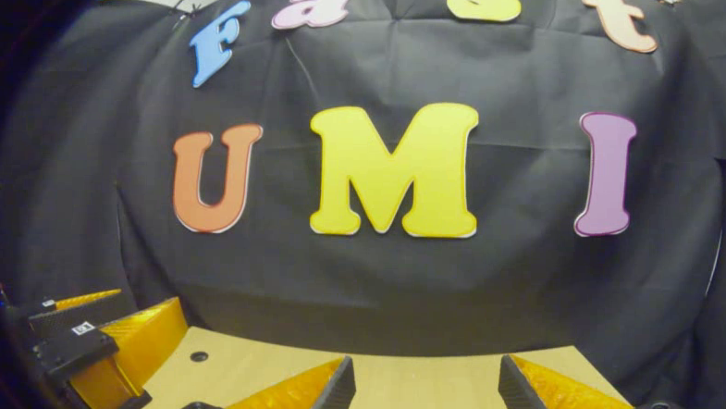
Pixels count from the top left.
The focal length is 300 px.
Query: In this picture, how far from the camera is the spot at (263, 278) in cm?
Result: 66.7cm
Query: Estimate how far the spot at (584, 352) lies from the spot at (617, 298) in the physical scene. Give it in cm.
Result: 17.2cm
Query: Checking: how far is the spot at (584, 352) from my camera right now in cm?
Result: 49.5cm
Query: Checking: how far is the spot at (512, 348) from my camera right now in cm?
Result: 54.3cm
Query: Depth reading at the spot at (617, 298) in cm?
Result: 47.4cm
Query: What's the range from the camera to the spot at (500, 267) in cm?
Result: 52.8cm
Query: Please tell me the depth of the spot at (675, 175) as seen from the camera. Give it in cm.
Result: 42.8cm
